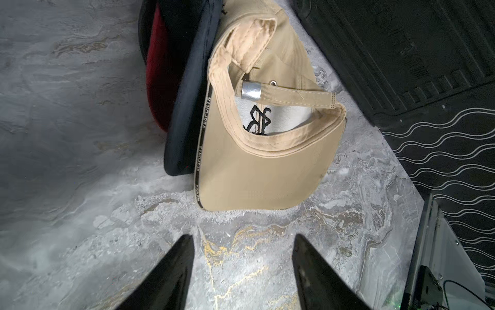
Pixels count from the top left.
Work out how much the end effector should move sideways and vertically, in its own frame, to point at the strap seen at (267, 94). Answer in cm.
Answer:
Shift 2.6 cm to the right and 5.1 cm up.
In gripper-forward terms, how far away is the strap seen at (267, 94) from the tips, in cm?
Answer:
13.1 cm forward.
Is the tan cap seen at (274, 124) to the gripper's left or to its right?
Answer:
Hmm, right.
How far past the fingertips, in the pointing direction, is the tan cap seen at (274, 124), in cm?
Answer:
About 15.1 cm, forward only.
